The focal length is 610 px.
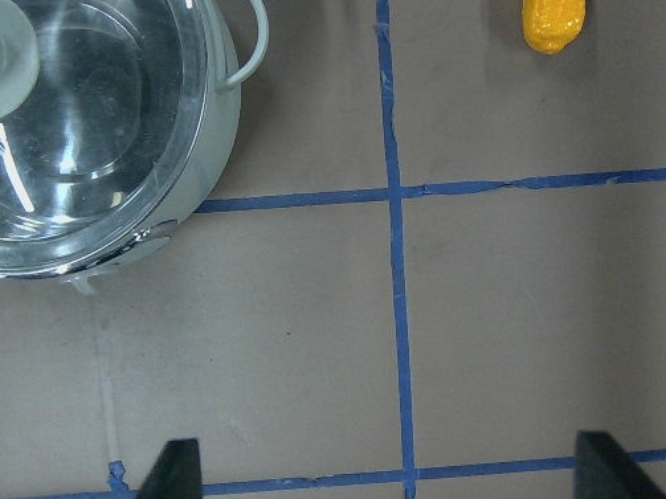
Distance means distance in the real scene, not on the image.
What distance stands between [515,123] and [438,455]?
11.13 inches

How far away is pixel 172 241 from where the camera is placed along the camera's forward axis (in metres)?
0.495

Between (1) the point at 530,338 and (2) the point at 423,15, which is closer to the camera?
(2) the point at 423,15

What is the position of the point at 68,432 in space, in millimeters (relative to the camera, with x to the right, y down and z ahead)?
(-219, 151, 516)

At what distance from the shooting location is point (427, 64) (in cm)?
47.8

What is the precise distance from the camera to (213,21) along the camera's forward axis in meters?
0.352

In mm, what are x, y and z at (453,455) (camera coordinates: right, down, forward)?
(101, 174, 521)

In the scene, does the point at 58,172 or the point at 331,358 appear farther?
the point at 331,358

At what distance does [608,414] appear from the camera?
517mm

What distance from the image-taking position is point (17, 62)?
12.27 inches

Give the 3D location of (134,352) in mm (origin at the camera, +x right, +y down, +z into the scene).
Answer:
(-162, 84, 508)

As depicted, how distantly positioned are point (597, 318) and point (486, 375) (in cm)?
10.3

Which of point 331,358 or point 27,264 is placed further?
point 331,358

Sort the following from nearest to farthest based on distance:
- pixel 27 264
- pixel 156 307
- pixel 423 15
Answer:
pixel 27 264, pixel 423 15, pixel 156 307

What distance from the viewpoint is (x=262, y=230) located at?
1.624ft

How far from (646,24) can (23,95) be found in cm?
45.1

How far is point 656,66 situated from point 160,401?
48.6cm

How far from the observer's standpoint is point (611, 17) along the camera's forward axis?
47.4 cm

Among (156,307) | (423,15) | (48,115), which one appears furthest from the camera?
(156,307)

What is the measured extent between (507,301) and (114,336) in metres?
0.323

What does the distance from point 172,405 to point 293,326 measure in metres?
0.120

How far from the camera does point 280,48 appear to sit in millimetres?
475

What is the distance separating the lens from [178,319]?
504mm
